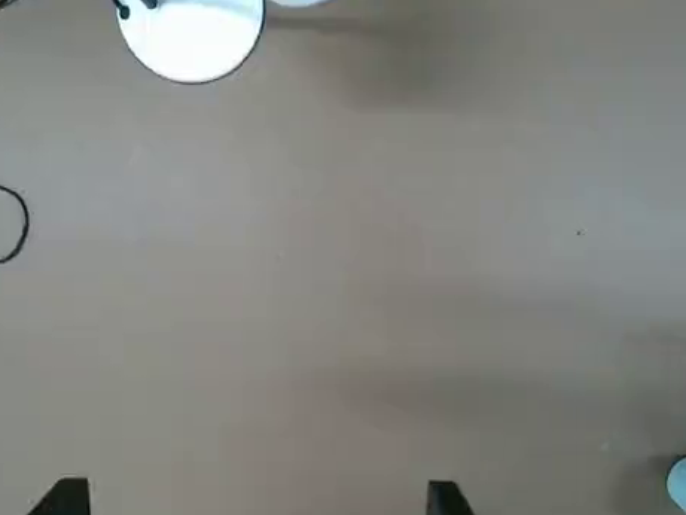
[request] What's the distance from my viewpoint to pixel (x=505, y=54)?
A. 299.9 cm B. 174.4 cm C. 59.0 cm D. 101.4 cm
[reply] C
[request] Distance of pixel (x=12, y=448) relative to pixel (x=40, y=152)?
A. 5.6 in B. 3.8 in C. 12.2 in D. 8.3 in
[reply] C
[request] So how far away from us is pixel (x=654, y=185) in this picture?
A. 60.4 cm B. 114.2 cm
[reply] A
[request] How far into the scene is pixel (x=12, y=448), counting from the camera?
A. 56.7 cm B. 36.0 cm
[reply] A
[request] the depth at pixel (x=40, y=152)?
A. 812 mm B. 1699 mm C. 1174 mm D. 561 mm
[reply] D
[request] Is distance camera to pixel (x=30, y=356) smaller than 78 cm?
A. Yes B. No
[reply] A
